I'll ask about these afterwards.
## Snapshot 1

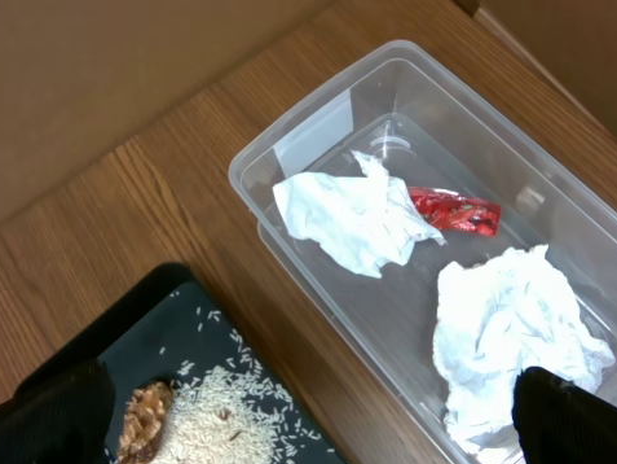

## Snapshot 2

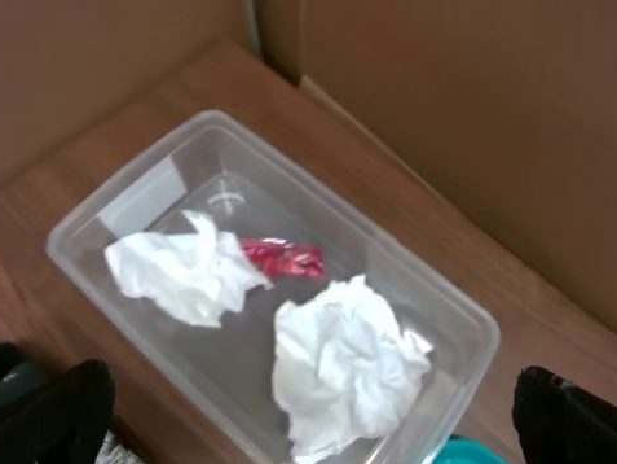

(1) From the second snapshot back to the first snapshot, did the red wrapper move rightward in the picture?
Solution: yes
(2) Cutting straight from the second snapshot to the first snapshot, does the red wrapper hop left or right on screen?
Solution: right
